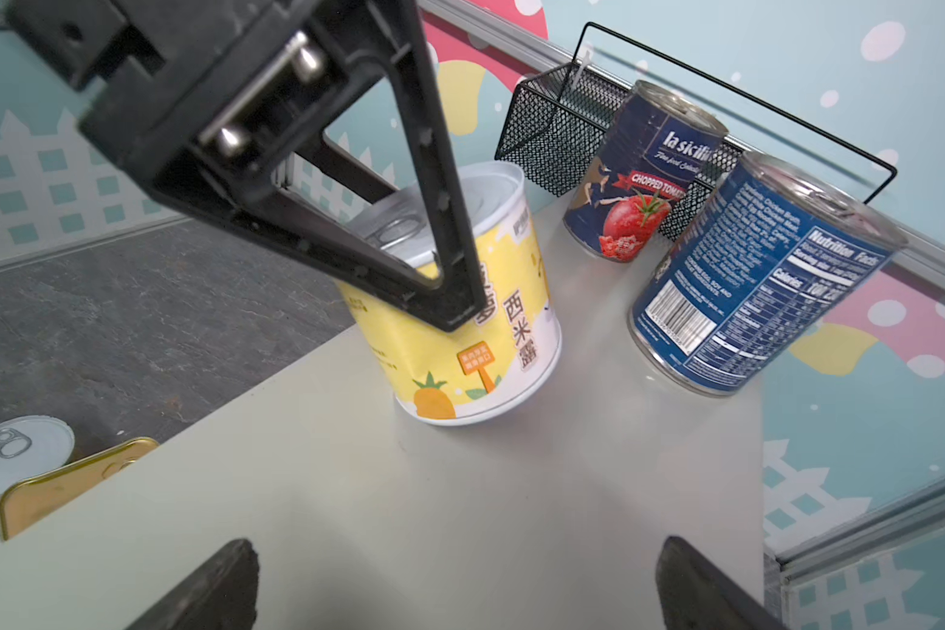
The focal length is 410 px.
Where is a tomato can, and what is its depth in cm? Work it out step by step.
Location: (662, 139)
Endpoints: (599, 148), (678, 200)
Size in the image = √((678 − 599)² + (200 − 148)²) = 95 px
Actual size ≈ 6.9 cm
Distance from the camera = focal length × actual size / size in the image = 410 × 6.9 / 95 = 29.8 cm
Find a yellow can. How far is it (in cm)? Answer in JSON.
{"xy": [463, 374], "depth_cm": 14.0}
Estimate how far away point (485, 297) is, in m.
0.119
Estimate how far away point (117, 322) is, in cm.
54.9
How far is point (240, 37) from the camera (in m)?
0.069
